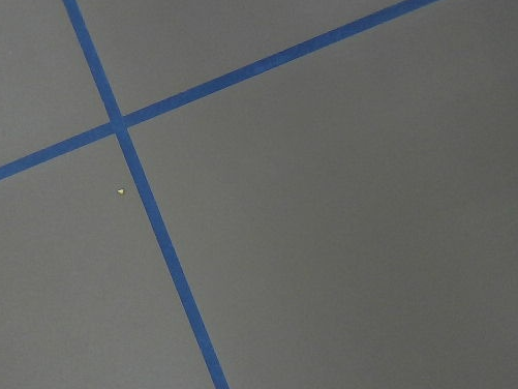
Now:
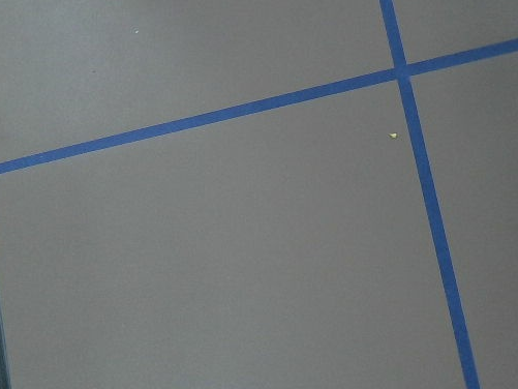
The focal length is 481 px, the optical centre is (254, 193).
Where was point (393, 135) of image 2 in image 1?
[120, 191]
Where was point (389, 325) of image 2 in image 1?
[151, 385]
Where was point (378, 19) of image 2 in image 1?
[86, 73]
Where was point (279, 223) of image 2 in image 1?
[24, 304]
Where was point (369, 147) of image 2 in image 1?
[100, 208]
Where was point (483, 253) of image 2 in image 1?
[226, 295]
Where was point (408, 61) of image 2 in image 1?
[123, 113]
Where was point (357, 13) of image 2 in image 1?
[64, 70]
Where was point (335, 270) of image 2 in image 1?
[89, 341]
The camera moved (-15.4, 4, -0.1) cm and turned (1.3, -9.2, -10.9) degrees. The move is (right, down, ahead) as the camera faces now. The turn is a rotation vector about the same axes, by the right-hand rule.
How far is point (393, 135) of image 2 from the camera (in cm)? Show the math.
Same point in image 1: (120, 191)
Lens distortion: small
Corrected for the turn = (120, 191) rotated by (-1.3, 9.2, 10.9) degrees = (202, 184)
Disparity in x = 202 - 393 = -191 px
Pixels from centre = 202 - 254 = -52 px
Depth = (focal length * move right - pixels from centre * move ahead) / disparity = (481 * (-15.4) - (-52) * (-0.1)) / (-191) = (-7407.4 - 5.2) / (-191) = -7412.6 / (-191) = 38.8 cm
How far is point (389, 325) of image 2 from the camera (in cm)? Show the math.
Same point in image 1: (151, 385)
Lens distortion: small
Corrected for the turn = (151, 385) rotated by (-1.3, 9.2, 10.9) degrees = (194, 377)
Disparity in x = 194 - 389 = -195 px
Pixels from centre = 194 - 254 = -60 px
Depth = (focal length * move right - pixels from centre * move ahead) / disparity = (481 * (-15.4) - (-60) * (-0.1)) / (-195) = (-7407.4 - 6) / (-195) = -7413.4 / (-195) = 38.0 cm
